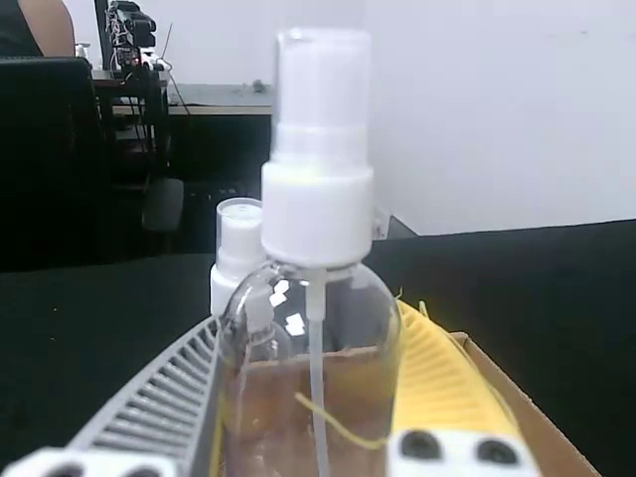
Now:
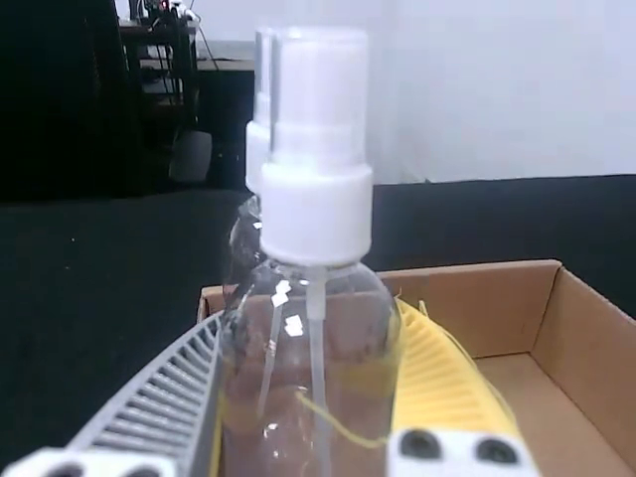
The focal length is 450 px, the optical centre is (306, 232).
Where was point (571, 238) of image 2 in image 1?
[504, 288]
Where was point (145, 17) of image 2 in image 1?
[118, 71]
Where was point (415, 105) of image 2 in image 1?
[378, 147]
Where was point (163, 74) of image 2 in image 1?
[135, 120]
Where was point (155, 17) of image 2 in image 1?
[128, 72]
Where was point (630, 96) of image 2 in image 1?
[564, 147]
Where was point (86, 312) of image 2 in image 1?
[70, 380]
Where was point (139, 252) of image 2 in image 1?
[116, 318]
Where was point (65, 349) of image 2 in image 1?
[52, 416]
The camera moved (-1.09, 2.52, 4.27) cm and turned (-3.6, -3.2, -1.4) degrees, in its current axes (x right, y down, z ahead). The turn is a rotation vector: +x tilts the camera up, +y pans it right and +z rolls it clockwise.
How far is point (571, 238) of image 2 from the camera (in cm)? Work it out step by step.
In image 1: (504, 288)
Lens distortion: small
With the camera's turn undone = (504, 288) rotated by (3.6, 3.2, 1.4) degrees = (532, 266)
Disparity in x = 532 - 571 = -39 px
Pixels from centre = 532 - 306 = 226 px
Depth = (focal length * move right - pixels from centre * move ahead) / disparity = (450 * (-1.09) - 226 * 4.27) / (-39) = (-490.5 - 965.02) / (-39) = -1455.52 / (-39) = 37.3 cm
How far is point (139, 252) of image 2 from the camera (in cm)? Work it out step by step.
In image 1: (116, 318)
Lens distortion: small
With the camera's turn undone = (116, 318) rotated by (3.6, 3.2, 1.4) degrees = (145, 283)
Disparity in y = 283 - 252 = 31 px
Pixels from centre = 283 - 232 = 51 px
Depth = (focal length * move down - pixels from centre * move ahead) / disparity = (450 * 2.52 - 51 * 4.27) / 31 = (1134 - 217.77) / 31 = 916.23 / 31 = 29.6 cm
